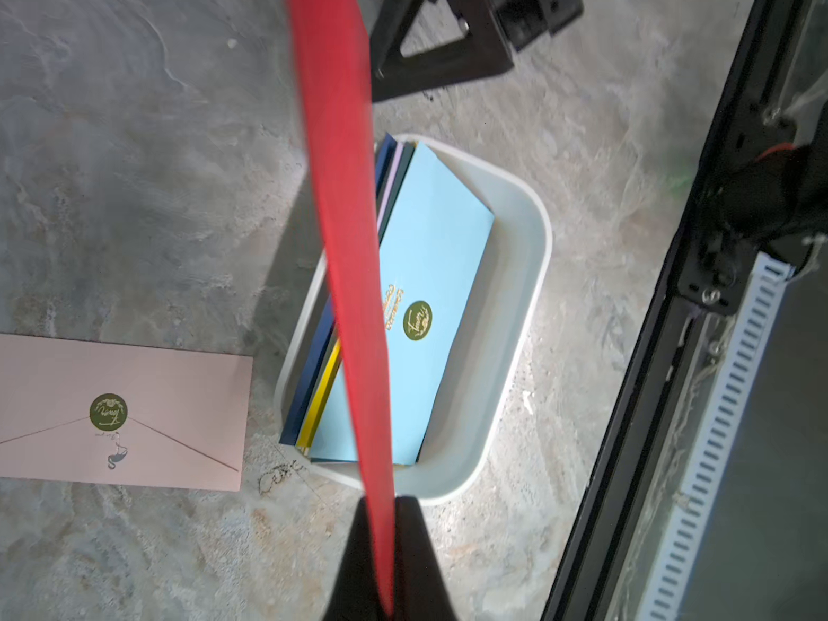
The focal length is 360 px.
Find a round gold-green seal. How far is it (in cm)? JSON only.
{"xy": [420, 312], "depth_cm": 27.8}
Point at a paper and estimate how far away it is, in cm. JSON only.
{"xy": [84, 412], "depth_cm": 30.2}
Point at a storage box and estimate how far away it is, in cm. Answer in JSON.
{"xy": [516, 259], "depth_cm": 31.0}
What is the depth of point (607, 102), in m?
0.350
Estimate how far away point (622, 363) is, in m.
0.348
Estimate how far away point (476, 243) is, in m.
0.311
